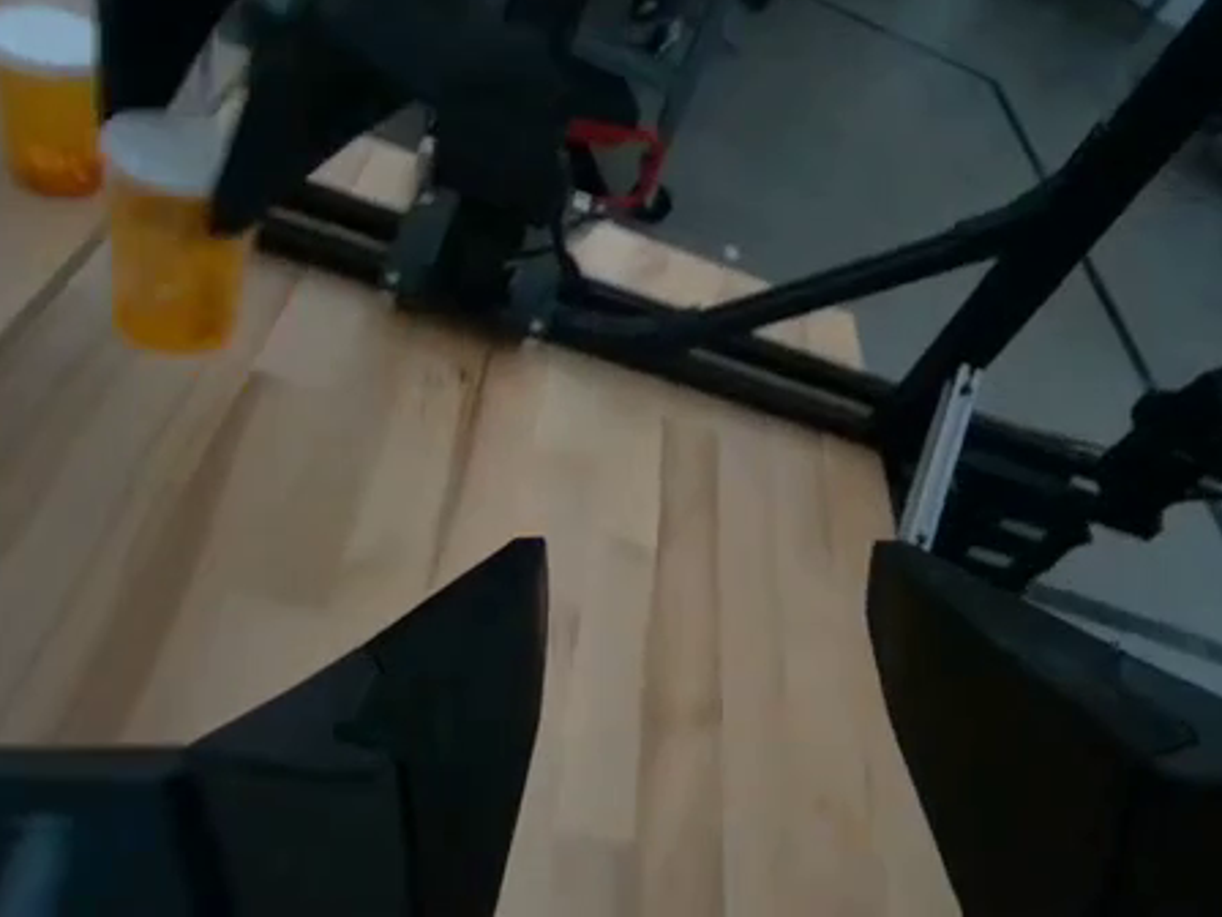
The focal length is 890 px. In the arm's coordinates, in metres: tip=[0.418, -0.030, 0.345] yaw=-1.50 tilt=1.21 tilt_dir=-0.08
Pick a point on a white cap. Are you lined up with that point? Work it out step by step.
White cap: pixel (165, 148)
Spot straight below the gripper: below the image
Offset right in the image ≈ -0.132 m
Offset up in the image ≈ 0.178 m
Image right, in the arm's axes = (cos(yaw), sin(yaw)) = (cos(-1.50), sin(-1.50)) = (0.071, -0.997)
Image up, in the arm's axes = (-sin(yaw), cos(yaw)) = (0.997, 0.071)
Move = offset right · image right + offset up · image up = -0.132 · (0.071, -0.997) + 0.178 · (0.997, 0.071) = (0.168, 0.144) m
Goal = tip + move = (0.418, -0.030) + (0.168, 0.144) = (0.586, 0.114) m
Distance to move = √(0.168² + 0.144²) = 0.221 m
Lined up (within 0.02 m)? 0.221 ≥ 0.02, so no
